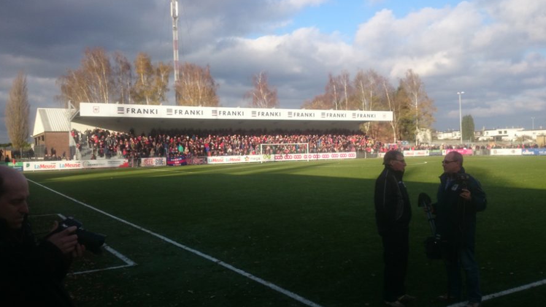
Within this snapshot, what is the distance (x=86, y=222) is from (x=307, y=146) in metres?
39.6

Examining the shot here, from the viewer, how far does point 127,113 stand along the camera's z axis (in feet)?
132

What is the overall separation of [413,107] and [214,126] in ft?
116

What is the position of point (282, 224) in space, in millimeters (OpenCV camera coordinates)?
(227, 1716, 10118)

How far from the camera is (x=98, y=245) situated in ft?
7.47

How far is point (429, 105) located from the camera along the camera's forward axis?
69372 mm

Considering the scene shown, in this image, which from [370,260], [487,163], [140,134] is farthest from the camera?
[140,134]

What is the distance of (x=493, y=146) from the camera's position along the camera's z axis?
6066 centimetres

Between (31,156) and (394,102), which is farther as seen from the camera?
(394,102)

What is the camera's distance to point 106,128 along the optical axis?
145 ft

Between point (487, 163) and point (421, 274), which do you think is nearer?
point (421, 274)

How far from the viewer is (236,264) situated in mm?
6930

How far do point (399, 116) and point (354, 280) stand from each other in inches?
2844

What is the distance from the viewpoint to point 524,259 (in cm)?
673

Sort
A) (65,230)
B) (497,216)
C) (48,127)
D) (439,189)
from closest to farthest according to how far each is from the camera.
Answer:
1. (65,230)
2. (439,189)
3. (497,216)
4. (48,127)

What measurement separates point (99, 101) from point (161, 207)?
46911 mm

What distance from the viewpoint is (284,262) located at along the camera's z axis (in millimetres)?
6968

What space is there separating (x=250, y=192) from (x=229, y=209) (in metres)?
4.29

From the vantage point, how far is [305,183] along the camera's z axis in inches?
781

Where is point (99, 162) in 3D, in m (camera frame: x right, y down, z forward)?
(-15.75, 0.78, 37.68)

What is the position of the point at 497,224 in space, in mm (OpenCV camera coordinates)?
(4996, 1581, 9440)

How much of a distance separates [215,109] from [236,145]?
4.85m

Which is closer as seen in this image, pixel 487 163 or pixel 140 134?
pixel 487 163
